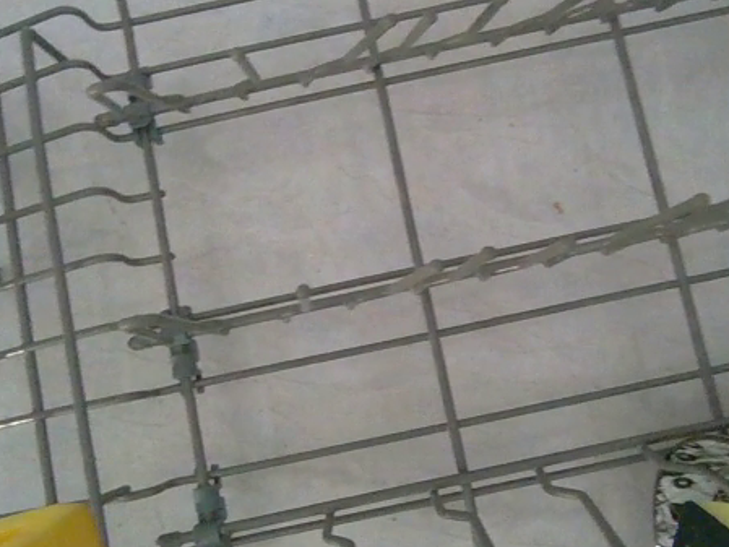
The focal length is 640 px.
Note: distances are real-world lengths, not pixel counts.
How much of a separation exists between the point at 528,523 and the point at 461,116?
0.201m

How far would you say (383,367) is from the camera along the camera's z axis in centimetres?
30.7

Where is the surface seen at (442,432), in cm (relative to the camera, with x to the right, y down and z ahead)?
(3.7, 7.6, 30.1)

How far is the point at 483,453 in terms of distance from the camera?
297mm

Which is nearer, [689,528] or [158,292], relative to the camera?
[689,528]

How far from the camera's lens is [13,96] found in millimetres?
342

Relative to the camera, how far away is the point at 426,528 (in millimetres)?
293

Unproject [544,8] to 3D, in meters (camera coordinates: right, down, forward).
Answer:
(0.092, -0.135, 0.327)

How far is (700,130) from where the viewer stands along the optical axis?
31.6 centimetres

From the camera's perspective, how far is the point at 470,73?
32.9 centimetres

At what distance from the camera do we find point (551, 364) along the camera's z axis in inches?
11.88

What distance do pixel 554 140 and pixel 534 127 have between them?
0.012 metres

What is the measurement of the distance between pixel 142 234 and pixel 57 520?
0.257 m

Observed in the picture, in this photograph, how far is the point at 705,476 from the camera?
0.226 m

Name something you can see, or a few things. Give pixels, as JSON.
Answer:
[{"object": "grey wire dish rack", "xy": [427, 310]}]

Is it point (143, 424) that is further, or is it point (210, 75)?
point (210, 75)

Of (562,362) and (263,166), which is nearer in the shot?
(562,362)

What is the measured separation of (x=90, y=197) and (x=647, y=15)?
0.301 metres
